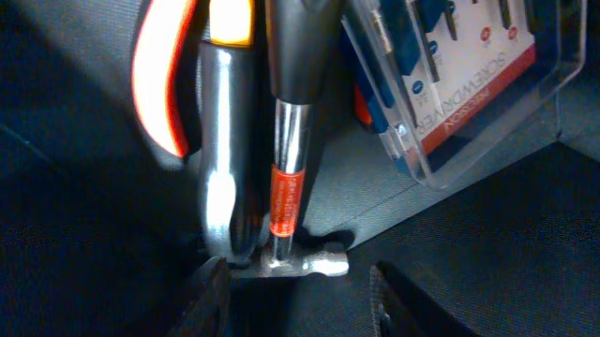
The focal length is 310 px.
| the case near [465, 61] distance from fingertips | 9 cm |
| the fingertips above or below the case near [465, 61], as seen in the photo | below |
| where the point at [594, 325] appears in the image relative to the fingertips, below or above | below |
